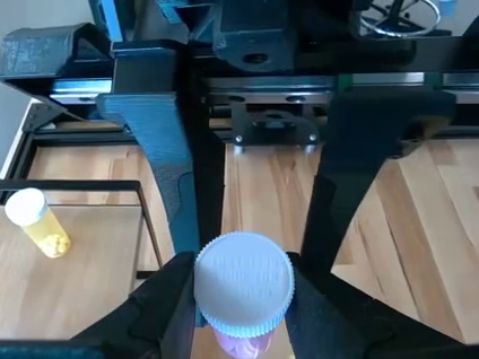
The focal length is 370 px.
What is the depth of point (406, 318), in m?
0.067
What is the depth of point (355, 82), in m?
0.120
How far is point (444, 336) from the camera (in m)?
0.060
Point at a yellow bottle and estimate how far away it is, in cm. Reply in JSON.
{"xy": [29, 213], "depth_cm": 24.7}
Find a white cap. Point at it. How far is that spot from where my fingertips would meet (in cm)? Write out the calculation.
Where the fingertips would meet: pixel (245, 270), depth ≈ 11.0 cm
White cap: pixel (243, 265), depth ≈ 9.4 cm
Forward = object depth − fingertip depth = 9.4 − 11.0 = -1.6 cm
Right of the fingertips ≈ -0.2 cm
Down from the fingertips ≈ -0.4 cm
Straight-line distance = √(forward² + right² + down²) = √((-1.6)² + (-0.2)² + (-0.4)²) = 1.7 cm
